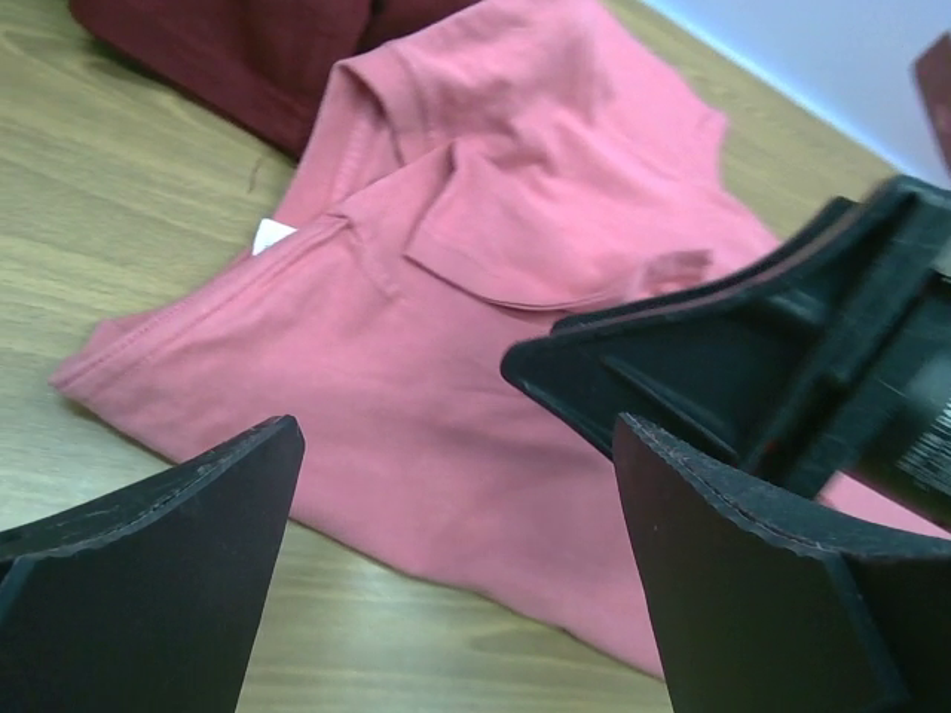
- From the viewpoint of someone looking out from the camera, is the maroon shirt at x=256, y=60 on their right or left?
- left
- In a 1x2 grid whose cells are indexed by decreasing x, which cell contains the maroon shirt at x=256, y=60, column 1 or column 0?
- column 1
